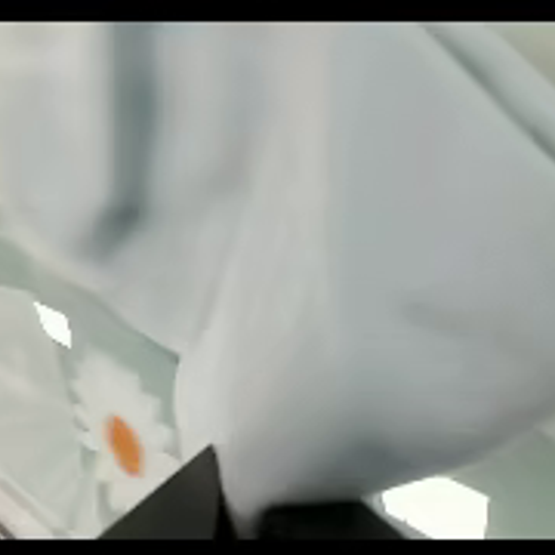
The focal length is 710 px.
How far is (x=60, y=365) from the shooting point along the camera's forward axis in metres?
0.48

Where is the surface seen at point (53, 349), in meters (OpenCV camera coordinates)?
(-0.154, 0.050, 0.479)

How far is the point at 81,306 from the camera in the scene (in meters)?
0.43

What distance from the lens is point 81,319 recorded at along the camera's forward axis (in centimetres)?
43.4

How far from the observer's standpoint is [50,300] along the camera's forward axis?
1.501 ft

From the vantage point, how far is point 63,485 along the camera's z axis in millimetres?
539

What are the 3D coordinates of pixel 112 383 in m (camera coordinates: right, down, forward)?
(-0.102, 0.066, 0.429)

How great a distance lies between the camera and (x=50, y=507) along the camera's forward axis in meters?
0.58

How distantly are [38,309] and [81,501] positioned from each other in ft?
0.51

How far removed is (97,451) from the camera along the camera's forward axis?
474 millimetres

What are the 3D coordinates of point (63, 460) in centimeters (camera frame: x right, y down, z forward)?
(-16.3, 14.0, 52.4)

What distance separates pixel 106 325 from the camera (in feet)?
1.35

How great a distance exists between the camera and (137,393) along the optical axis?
409mm
